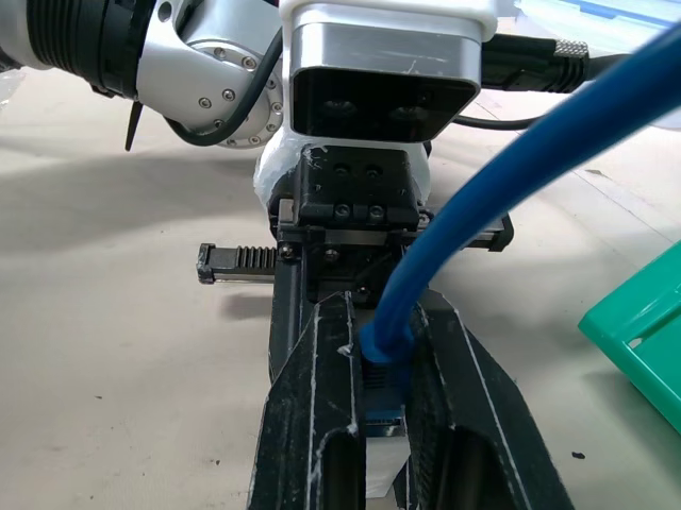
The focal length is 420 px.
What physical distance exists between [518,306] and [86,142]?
23.6cm

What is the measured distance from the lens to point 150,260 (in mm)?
167

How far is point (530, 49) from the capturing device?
0.436ft

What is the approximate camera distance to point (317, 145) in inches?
4.74

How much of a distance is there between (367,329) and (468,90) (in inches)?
2.06

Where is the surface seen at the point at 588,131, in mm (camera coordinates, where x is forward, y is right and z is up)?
(46, 28, 14)

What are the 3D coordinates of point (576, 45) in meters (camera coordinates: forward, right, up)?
(0.136, 0.079, 0.069)

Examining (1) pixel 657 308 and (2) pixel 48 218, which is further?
(2) pixel 48 218

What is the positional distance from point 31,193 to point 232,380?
0.146m

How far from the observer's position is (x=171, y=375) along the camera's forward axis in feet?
0.423

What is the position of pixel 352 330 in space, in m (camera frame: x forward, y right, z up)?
(0.071, 0.003, -0.013)

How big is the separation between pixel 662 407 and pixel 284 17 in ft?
0.446

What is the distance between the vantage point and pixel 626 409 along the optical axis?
0.129 metres

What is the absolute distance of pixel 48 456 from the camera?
109 millimetres

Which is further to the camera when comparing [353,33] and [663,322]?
[663,322]

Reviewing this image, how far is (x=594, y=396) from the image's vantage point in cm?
13.1

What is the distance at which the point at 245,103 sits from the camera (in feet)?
0.515

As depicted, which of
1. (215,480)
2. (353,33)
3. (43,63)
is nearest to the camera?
(353,33)

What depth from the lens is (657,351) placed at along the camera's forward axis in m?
0.112

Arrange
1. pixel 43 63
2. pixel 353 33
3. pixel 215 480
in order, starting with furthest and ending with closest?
1. pixel 43 63
2. pixel 215 480
3. pixel 353 33

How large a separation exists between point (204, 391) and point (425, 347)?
0.270 feet

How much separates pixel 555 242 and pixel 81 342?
0.200 metres
